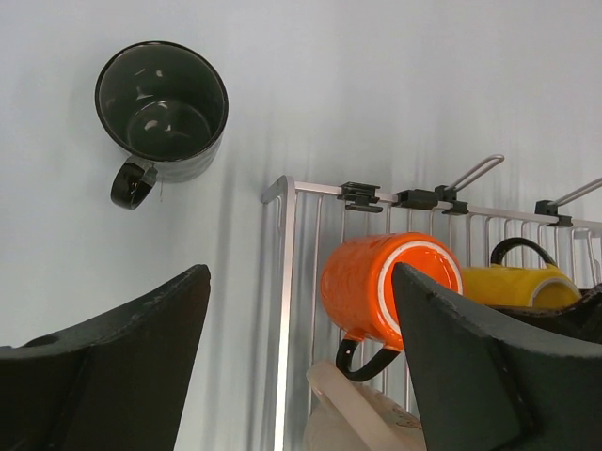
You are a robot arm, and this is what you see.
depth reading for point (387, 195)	0.324m
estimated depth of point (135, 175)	0.261m
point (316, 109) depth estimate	0.387m
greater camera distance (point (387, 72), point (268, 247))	point (387, 72)
